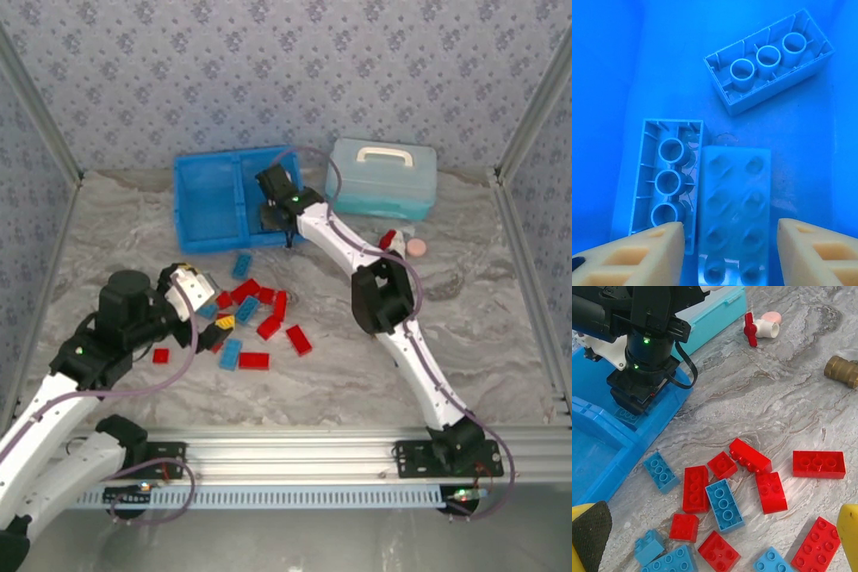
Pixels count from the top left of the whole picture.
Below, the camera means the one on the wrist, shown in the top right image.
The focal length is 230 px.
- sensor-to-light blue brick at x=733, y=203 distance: 3.8 in.
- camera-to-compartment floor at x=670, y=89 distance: 5.9 in.
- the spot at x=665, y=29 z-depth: 6.2 in.
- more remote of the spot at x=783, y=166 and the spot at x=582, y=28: The spot at x=783, y=166.
